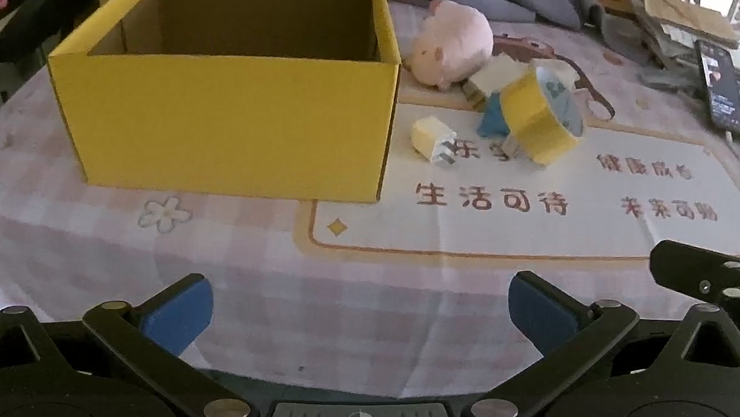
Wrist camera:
To grab the pink plush toy from the side while staying clear of the phone, approach from its right or left side, camera's view? -> left
If some code reports x(the phone) > x(the pink plush toy) for this photo, which way across the image, left or right, does its x-axis run? -> right
